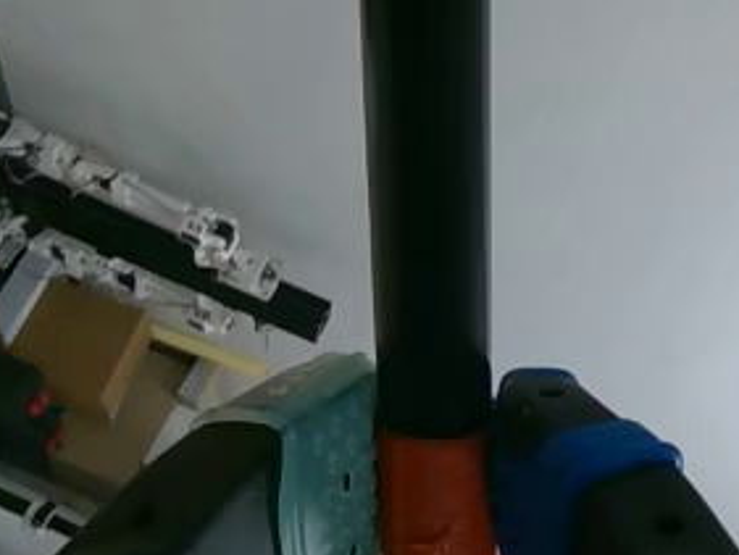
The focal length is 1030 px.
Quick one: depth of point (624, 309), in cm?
I'd say 168.8 centimetres.
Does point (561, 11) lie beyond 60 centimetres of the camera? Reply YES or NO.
YES.
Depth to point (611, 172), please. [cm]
Looks like 147.9 centimetres.
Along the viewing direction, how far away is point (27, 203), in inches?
The depth is 76.8 inches.
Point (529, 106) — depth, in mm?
Roughly 1456 millimetres from the viewpoint.
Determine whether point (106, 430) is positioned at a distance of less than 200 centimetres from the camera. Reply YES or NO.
NO.
